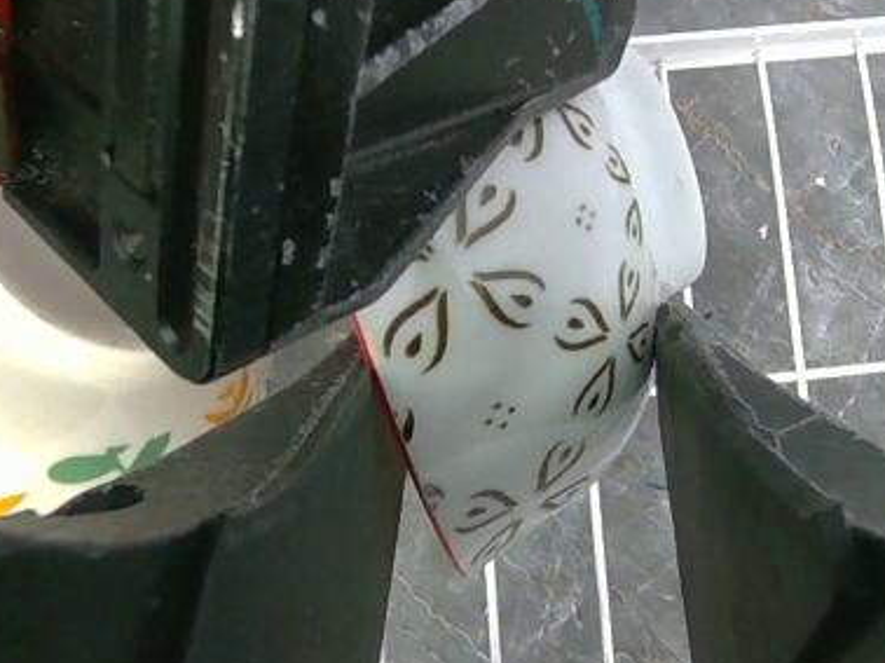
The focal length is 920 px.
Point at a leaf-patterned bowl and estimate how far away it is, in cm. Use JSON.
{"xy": [511, 343], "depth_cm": 12.0}
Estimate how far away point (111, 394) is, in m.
0.146
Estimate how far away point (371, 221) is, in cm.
8.6
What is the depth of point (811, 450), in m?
0.088
